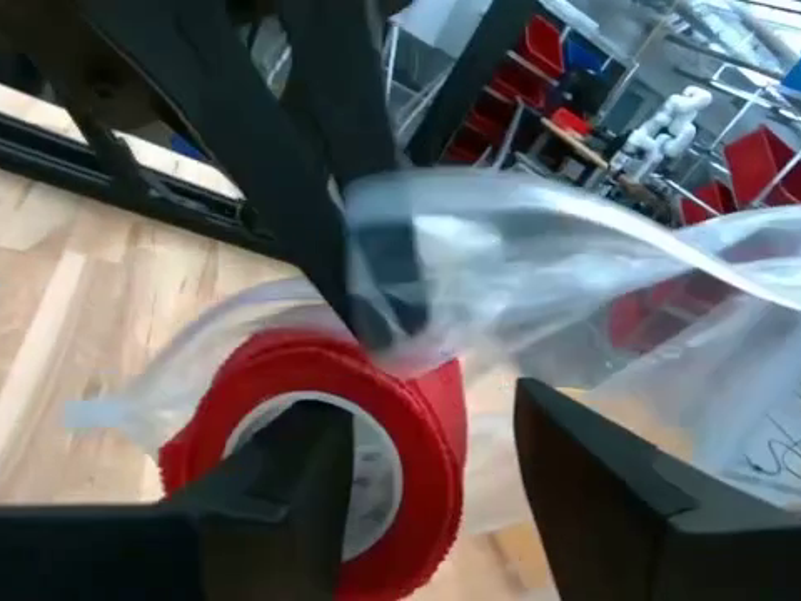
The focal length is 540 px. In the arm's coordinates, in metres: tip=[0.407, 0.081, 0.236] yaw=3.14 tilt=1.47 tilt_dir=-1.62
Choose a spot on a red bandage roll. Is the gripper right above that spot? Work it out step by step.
Red bandage roll: at (424, 473)
Spot straight below the gripper: below the image
Offset right in the image ≈ -0.006 m
Offset up in the image ≈ -0.024 m (as if seen from straight overhead; perspective puts the point's pixel above the landing spot)
Image right, in the arm's axes = (cos(yaw), sin(yaw)) = (cos(3.14), sin(3.14)) = (-1.000, 0.002)
Image up, in the arm's axes = (-sin(yaw), cos(yaw)) = (-0.002, -1.000)
Move = offset right * image right + offset up * image up = -0.006 * (-1.000, 0.002) + (-0.024) * (-0.002, -1.000) = (0.006, 0.024) m
New position = tip + move = (0.407, 0.081) + (0.006, 0.024) = (0.413, 0.105) m
Distance to move = sqrt(0.006^2 + 0.024^2) = 0.025 m
Lined up (within 0.02 m)? 0.025 >= 0.02, so no
